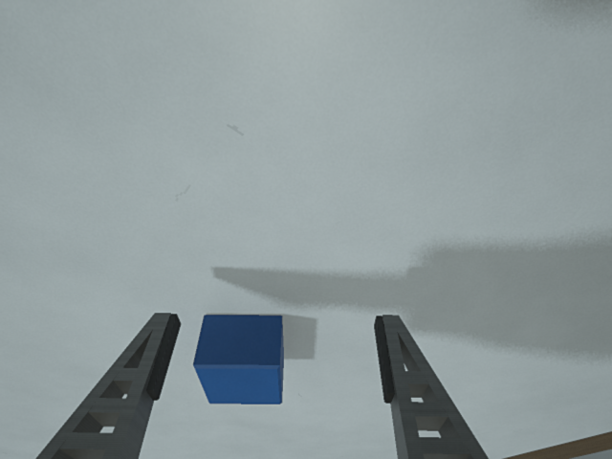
estimated depth of the block seen at (x=241, y=359) = 13.7 centimeters
the point at (x=299, y=260) vs the point at (x=233, y=320) farther = The point at (x=233, y=320)
depth diff the point at (x=450, y=309) - the point at (x=60, y=97) = 6.3 centimeters
the point at (x=154, y=203) distance from viewpoint = 11.0 centimeters
shallower of the point at (x=253, y=162) and the point at (x=449, y=315) = The point at (x=253, y=162)
